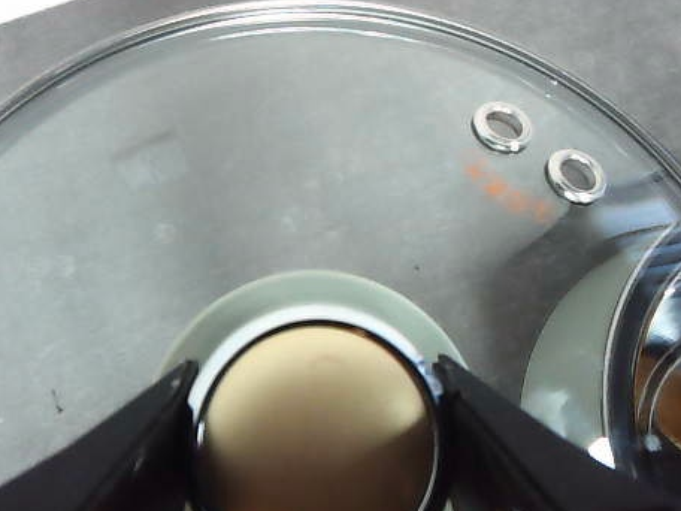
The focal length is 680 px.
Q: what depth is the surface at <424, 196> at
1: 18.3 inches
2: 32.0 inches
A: 1
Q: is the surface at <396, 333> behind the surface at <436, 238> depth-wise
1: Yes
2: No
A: 2
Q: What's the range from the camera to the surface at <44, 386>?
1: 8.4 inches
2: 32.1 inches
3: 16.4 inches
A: 3
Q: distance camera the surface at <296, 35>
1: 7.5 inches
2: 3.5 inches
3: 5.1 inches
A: 1
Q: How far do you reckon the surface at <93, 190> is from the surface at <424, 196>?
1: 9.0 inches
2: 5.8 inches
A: 1
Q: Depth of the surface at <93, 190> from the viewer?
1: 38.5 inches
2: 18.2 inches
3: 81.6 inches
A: 2
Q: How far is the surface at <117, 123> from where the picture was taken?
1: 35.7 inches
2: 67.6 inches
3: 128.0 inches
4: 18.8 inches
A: 4
